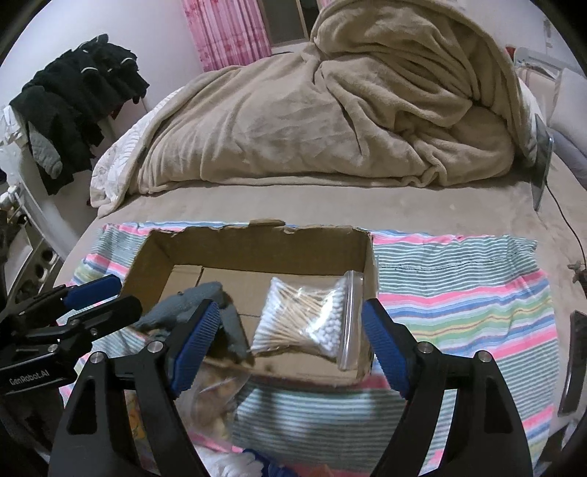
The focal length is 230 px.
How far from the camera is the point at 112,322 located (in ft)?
0.321

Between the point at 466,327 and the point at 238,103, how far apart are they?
1.652 feet

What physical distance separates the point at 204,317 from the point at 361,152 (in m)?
0.338

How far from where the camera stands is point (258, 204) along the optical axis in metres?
0.393

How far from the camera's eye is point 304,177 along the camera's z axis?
1.318ft

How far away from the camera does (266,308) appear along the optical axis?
189 mm

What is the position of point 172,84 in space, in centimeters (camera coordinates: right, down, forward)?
(-124.8, -165.3, 173.3)

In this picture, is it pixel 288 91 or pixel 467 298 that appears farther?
pixel 288 91

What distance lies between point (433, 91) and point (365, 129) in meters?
0.142

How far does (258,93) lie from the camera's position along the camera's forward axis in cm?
38.1

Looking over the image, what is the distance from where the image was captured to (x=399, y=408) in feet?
0.421

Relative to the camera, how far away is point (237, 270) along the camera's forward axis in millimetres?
261

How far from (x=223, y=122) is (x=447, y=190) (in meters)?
0.444

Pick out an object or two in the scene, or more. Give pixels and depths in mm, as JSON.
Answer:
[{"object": "open cardboard box", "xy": [256, 242], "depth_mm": 220}, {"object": "grey knit sock", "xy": [183, 308], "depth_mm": 177}, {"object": "striped cloth", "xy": [459, 294], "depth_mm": 189}]

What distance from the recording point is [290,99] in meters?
0.341

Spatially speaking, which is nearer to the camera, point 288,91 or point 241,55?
point 288,91

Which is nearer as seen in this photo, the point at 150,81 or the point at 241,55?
the point at 150,81

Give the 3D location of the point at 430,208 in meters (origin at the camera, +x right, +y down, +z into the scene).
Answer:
(0.229, -0.052, 0.313)
